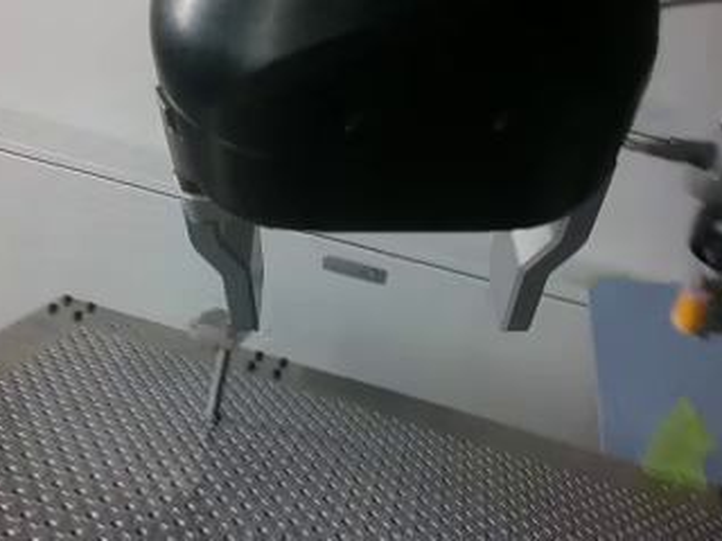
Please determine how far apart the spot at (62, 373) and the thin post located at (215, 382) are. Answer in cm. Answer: around 15.8 cm
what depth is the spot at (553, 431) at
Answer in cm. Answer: around 127.1 cm
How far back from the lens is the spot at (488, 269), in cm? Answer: around 121.2 cm
